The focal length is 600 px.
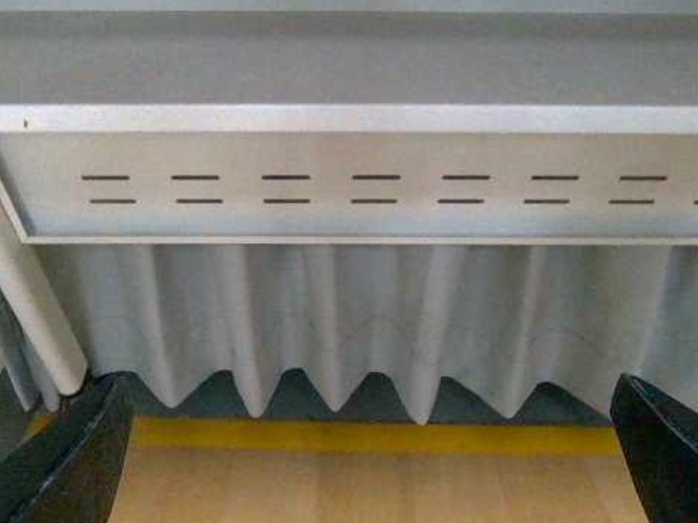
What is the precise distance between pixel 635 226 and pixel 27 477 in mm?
651

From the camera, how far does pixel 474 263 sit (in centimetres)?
75.7

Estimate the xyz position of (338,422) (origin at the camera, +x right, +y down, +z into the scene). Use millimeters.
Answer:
(-16, 225, 839)

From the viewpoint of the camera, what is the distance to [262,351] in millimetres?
732

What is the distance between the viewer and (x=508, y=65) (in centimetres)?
44.3

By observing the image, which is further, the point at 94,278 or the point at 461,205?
the point at 94,278

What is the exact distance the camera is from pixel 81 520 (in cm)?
8.1

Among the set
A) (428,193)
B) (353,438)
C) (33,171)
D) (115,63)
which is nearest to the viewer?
(115,63)

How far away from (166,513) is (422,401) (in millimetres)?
346

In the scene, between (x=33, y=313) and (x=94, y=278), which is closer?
(x=33, y=313)

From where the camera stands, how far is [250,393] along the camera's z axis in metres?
0.757

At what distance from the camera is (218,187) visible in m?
0.572

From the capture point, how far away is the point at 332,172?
0.561 meters

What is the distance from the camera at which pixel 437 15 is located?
56.9cm

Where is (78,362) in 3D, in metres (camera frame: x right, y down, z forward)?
(-0.318, 0.118, 0.680)

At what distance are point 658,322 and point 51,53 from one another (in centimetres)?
71.4

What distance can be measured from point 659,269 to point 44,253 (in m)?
0.704

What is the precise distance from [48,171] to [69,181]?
0.070ft

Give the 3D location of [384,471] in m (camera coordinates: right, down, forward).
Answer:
(0.045, 0.271, 0.777)

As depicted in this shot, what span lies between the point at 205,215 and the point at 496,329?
1.351ft

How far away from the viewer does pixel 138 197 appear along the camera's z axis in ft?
1.822

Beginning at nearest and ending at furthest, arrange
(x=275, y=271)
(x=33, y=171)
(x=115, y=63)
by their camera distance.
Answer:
1. (x=115, y=63)
2. (x=33, y=171)
3. (x=275, y=271)

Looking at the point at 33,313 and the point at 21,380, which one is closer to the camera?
the point at 33,313
